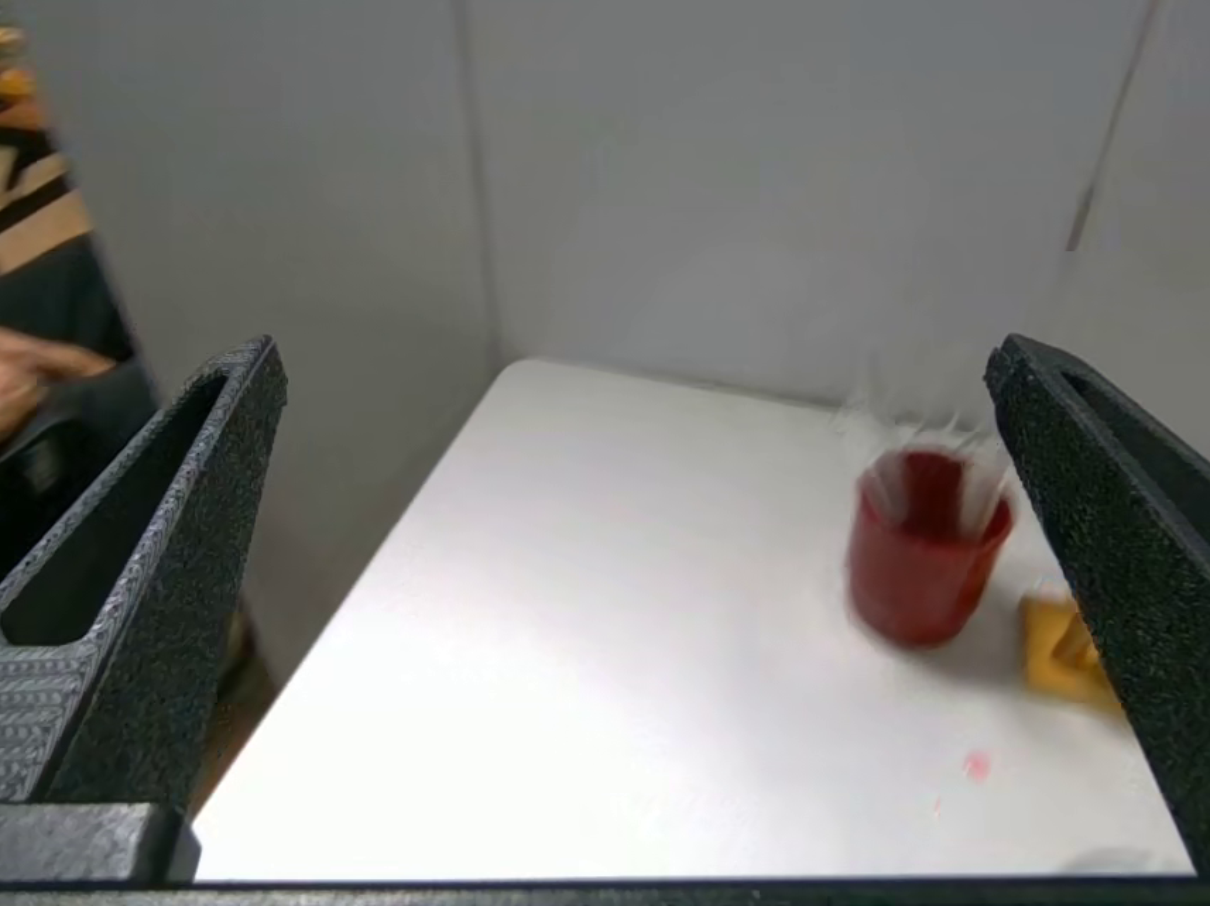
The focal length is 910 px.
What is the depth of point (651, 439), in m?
0.693
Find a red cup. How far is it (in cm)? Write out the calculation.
Position in the image: (921, 569)
Edges: (878, 633), (955, 457)
Size in pixels = √((955 − 878)² + (633 − 457)²) = 192 px
Physical size ≈ 11.0 cm
Depth = focal length × physical size / size in pixels = 910 × 11.0 / 192 = 52.1 cm
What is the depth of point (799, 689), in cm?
51.3
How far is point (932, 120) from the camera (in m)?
0.553
